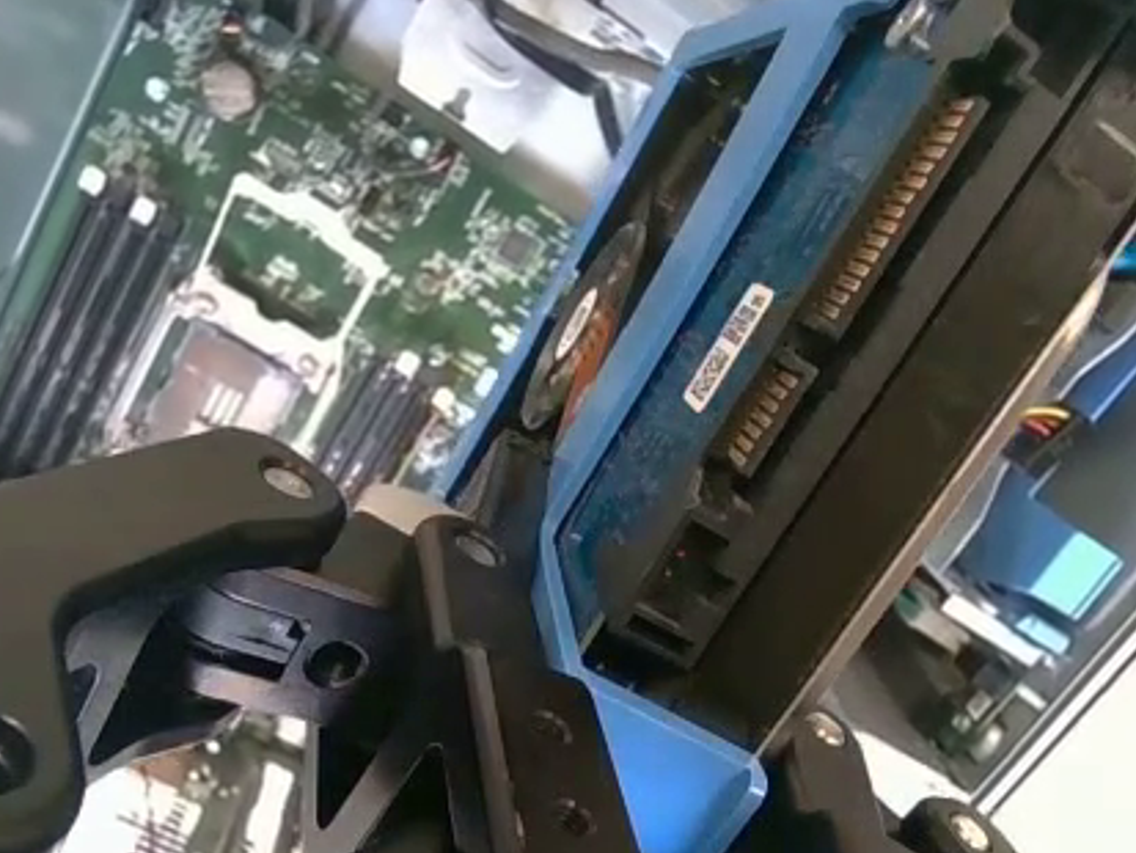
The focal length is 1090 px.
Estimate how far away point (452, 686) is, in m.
0.096
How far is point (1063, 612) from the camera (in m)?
0.378
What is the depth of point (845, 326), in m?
0.112
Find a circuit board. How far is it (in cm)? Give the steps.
Pixel: (468, 246)
Endpoints: (251, 296), (376, 92)
Size in the image = sqrt((376 - 251)^2 + (296 - 92)^2) = 239 px
Physical size ≈ 9.7 cm
Depth = focal length * physical size / size in the image = 1090 * 9.7 / 239 = 44.2 cm
